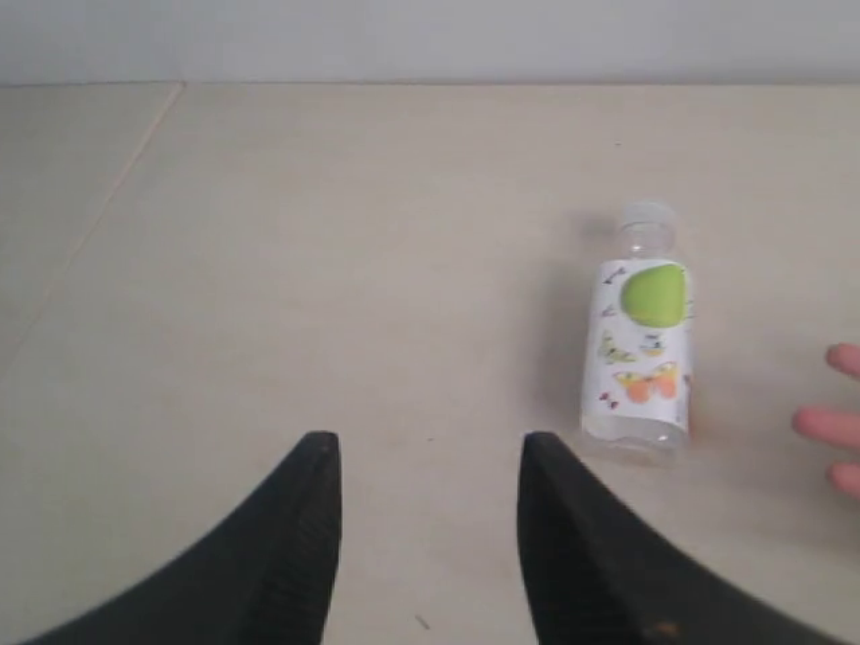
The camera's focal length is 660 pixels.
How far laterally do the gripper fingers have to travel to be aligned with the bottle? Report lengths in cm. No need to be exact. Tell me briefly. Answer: Just about 14 centimeters to the right.
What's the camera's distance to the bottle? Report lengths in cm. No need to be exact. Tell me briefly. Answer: 41 centimeters, roughly.
